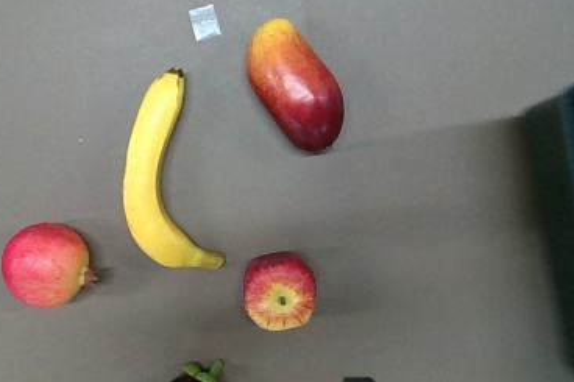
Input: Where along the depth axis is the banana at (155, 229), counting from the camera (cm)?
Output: About 55.2 cm
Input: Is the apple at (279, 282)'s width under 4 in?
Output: Yes
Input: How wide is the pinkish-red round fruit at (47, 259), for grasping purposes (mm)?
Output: About 77 mm
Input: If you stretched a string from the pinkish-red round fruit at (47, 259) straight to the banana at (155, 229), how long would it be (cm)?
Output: About 9.8 cm
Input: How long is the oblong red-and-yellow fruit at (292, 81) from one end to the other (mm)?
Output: About 115 mm
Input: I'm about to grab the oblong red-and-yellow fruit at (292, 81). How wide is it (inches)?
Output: About 2.4 in
